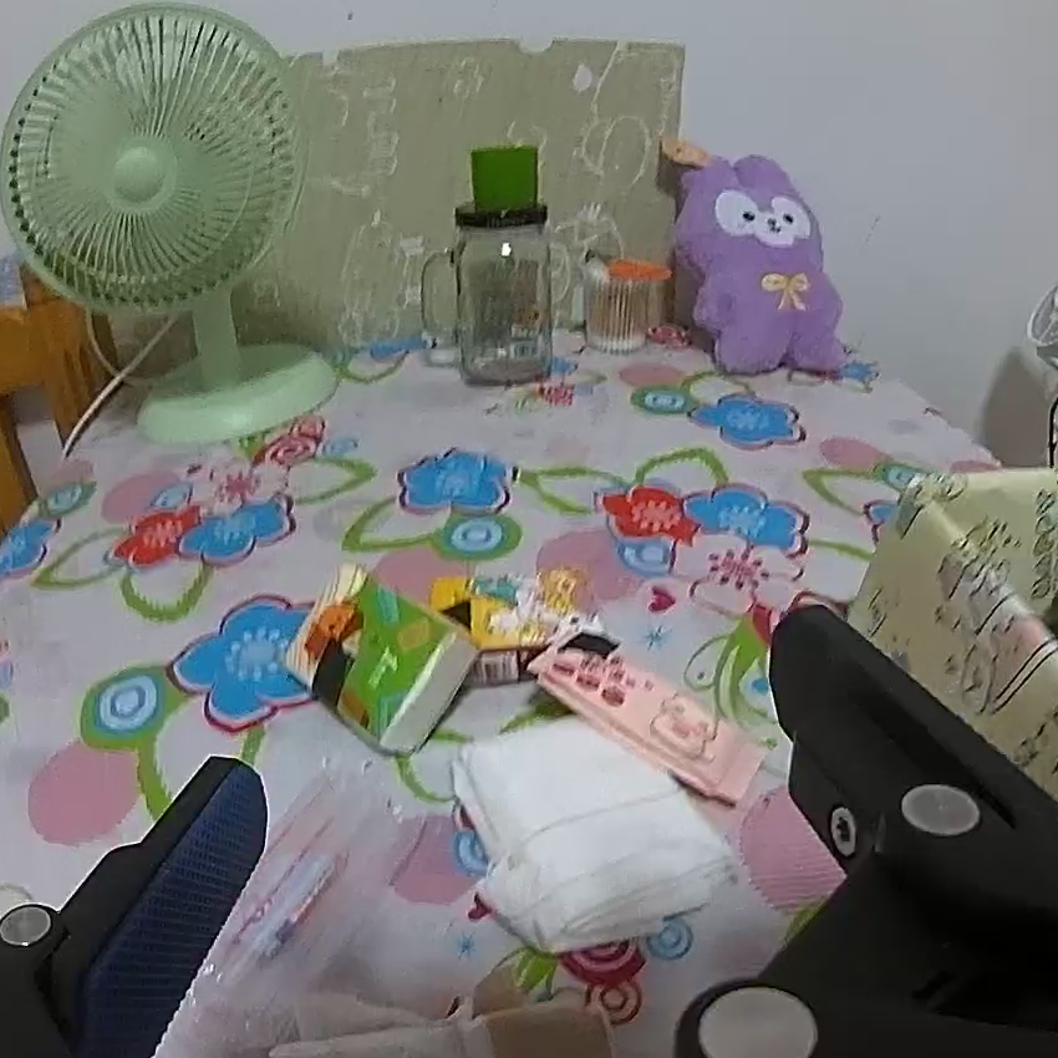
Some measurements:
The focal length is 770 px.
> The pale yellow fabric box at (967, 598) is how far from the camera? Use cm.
22.2 centimeters.
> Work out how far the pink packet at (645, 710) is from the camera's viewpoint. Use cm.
27.5 centimeters.
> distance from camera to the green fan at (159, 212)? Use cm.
38.7 centimeters.
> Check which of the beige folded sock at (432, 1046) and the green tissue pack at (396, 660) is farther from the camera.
The green tissue pack.
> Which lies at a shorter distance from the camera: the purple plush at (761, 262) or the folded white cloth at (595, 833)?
The folded white cloth.
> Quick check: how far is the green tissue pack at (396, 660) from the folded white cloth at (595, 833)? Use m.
0.102 meters.
